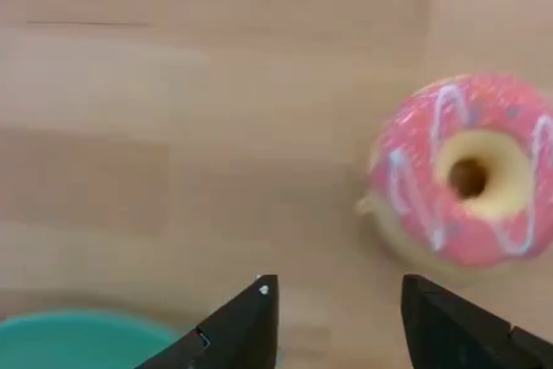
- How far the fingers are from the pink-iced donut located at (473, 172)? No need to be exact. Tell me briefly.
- 0.09 m.
